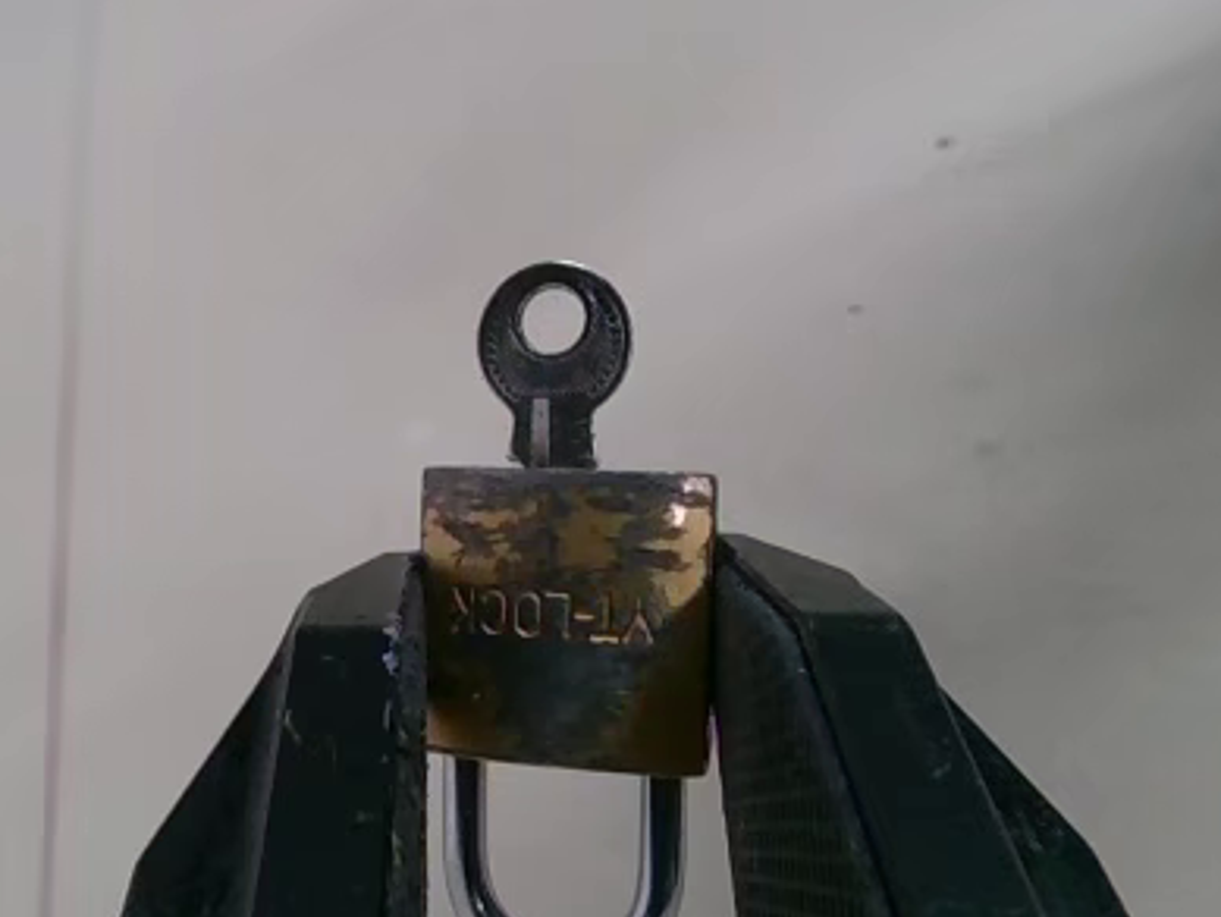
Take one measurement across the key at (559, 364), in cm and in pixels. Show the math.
Actual size ≈ 1.3 cm
Edge pixels: (481, 364), (629, 364)
Apparent size = 629 − 481 = 148 px
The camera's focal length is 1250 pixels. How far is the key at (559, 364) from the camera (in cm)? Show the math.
Distance from the camera = focal length × actual size / apparent size = 1250 × 1.3 / 148 = 11.0 cm
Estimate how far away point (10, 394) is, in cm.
37.0
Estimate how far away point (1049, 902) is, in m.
0.062
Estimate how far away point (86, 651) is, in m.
0.296
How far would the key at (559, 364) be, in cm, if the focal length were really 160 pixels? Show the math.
Distance from the camera = focal length × actual size / apparent size = 160 × 1.3 / 148 = 1.4 cm
